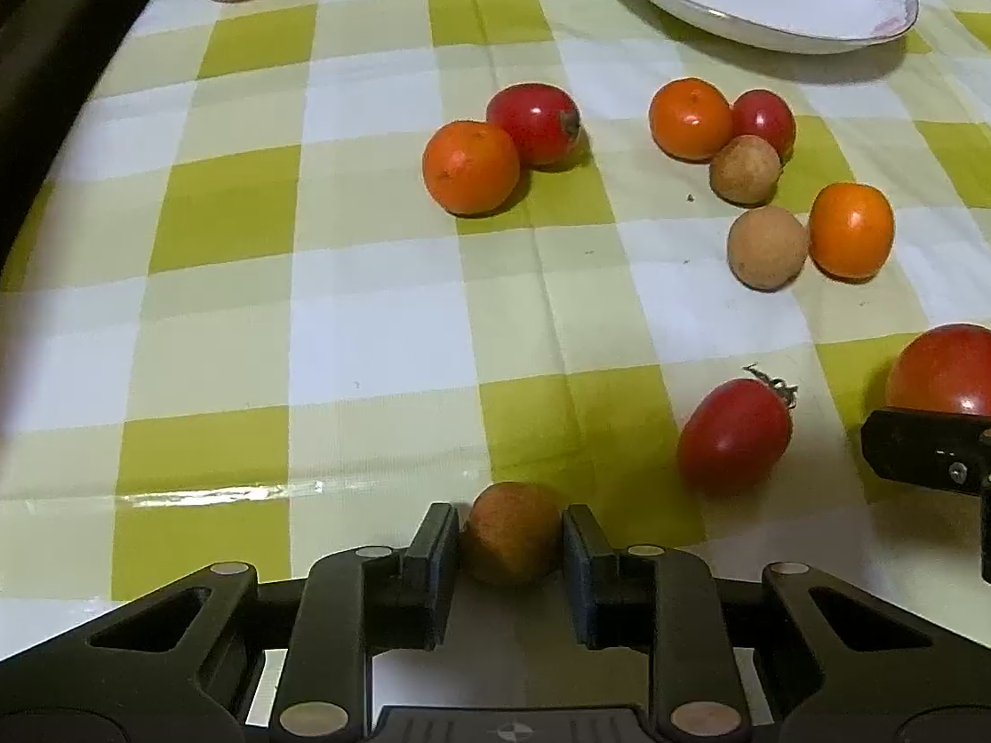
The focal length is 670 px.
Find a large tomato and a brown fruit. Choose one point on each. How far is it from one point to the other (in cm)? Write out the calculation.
Large tomato: pixel (957, 368), depth ≈ 14.1 cm
Brown fruit: pixel (513, 529), depth ≈ 14.3 cm
Offset across the image ≈ 11.8 cm
Depth offset = 14.3 - 14.1 = 0.2 cm
Straight-line distance = sqrt(offset across the image^2 + depth offset^2) = sqrt(11.8^2 + 0.2^2) = 11.8 cm
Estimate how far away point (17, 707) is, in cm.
5.0
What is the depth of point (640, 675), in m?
0.151
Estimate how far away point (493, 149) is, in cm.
20.5
